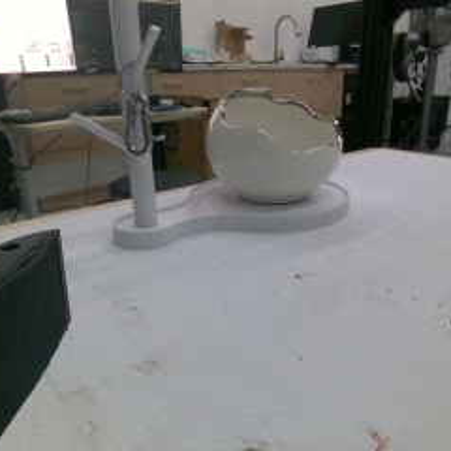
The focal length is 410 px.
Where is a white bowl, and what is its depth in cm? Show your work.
Pixel: (273, 143)
Edge pixels: (211, 124), (328, 175)
Size in the image = sqrt((328 - 211)^2 + (175 - 124)^2) = 128 px
Real size ≈ 12.1 cm
Distance = focal length * real size / size in the image = 410 * 12.1 / 128 = 38.8 cm
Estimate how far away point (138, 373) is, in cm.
20.0
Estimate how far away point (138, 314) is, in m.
0.25
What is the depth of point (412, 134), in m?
3.51
